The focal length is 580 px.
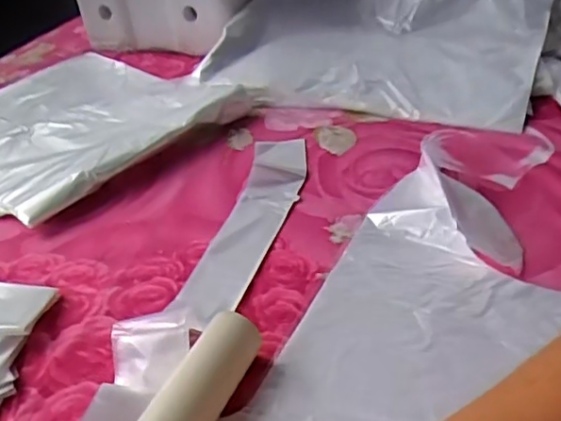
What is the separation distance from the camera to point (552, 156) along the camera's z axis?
576 mm

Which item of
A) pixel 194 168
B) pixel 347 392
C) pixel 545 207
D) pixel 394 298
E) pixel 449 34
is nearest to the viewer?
pixel 347 392

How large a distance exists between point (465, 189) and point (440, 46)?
11.06 inches

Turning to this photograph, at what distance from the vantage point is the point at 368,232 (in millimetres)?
505

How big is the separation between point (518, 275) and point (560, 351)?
0.169 meters

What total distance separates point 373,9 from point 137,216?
524 mm

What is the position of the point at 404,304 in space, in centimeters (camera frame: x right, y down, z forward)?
(9.3, 7.0, 43.6)

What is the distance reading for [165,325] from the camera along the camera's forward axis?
1.281 feet

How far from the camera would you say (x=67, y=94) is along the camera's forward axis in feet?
2.555

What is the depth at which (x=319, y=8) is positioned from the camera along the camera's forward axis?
0.858m

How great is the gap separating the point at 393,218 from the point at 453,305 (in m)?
0.104

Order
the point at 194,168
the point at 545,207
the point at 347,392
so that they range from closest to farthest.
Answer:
1. the point at 347,392
2. the point at 545,207
3. the point at 194,168

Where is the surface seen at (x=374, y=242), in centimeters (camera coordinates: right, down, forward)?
(8.0, 2.7, 49.6)

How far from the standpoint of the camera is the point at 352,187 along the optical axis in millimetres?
565

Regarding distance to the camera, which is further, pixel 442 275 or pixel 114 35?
pixel 114 35

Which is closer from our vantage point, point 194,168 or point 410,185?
point 410,185

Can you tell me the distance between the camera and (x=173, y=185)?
1.931 ft

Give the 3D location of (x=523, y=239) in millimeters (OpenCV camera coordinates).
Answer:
(201, 24, 487)

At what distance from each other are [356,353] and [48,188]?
0.340 m

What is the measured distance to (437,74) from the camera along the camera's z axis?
692mm

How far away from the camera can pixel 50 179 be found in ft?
1.875

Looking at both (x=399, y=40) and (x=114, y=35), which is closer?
(x=399, y=40)

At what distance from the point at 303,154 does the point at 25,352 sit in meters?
0.339
